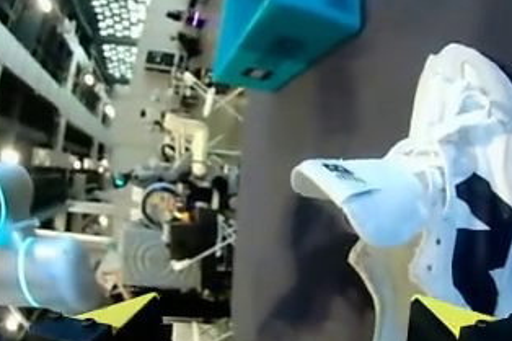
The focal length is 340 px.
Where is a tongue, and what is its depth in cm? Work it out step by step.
Pixel: (379, 194)
Endpoints: (324, 160), (419, 229)
Size in pixels = sqrt((419 - 324)^2 + (229 - 160)^2) = 117 px
Physical size ≈ 6.5 cm
Distance = focal length * physical size / size in pixels = 340 * 6.5 / 117 = 18.9 cm
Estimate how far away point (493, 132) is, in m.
0.198
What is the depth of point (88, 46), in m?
6.078
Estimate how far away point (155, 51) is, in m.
5.959
